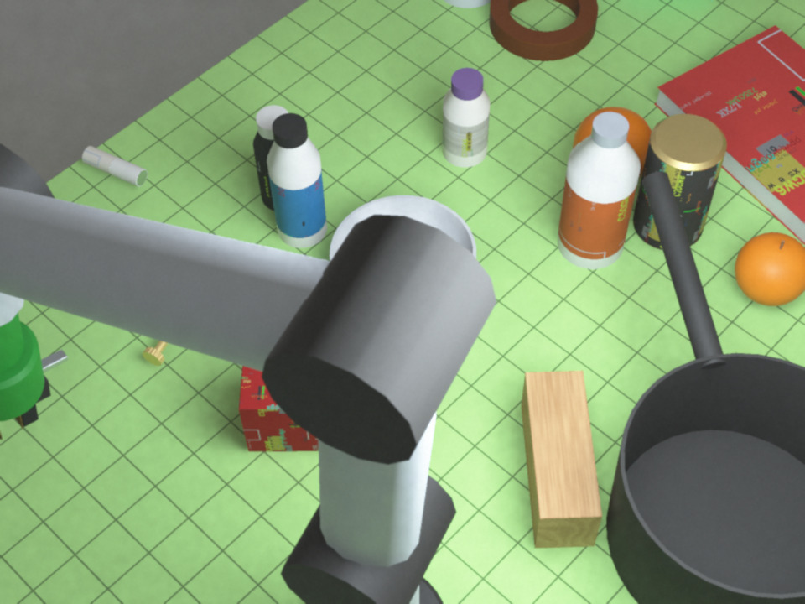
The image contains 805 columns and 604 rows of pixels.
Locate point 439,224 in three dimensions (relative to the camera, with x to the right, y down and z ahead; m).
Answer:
(0.035, -0.072, 1.188)

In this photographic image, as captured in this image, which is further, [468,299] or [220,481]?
[220,481]

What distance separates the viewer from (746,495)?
104.7cm

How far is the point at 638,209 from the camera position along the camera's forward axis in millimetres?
1182

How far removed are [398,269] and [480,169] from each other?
67.5cm

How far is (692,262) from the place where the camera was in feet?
3.374

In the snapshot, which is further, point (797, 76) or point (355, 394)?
point (797, 76)

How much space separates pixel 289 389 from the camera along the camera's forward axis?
60.6 centimetres

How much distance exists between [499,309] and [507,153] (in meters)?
0.189

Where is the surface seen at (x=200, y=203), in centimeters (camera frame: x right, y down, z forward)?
(-19.4, -9.5, 123.6)

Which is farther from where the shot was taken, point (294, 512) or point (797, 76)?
point (797, 76)

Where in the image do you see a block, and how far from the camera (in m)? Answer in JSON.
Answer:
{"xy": [560, 460], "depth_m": 1.010}

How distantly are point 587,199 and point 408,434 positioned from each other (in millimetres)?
567

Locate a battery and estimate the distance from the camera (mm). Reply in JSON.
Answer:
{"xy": [114, 166], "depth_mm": 1242}

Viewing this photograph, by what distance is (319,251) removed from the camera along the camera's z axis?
120.1cm

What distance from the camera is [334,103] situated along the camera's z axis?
1309 mm

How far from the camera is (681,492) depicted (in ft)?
3.441

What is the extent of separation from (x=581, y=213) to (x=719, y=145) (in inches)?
5.15

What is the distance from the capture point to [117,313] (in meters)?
0.692
